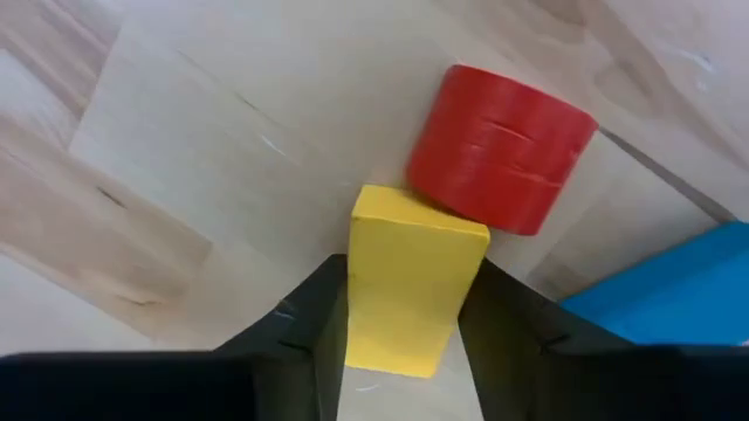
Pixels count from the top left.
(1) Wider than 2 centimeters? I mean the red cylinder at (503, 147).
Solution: yes
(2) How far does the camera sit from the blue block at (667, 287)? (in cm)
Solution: 9.4
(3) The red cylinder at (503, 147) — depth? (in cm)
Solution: 7.8
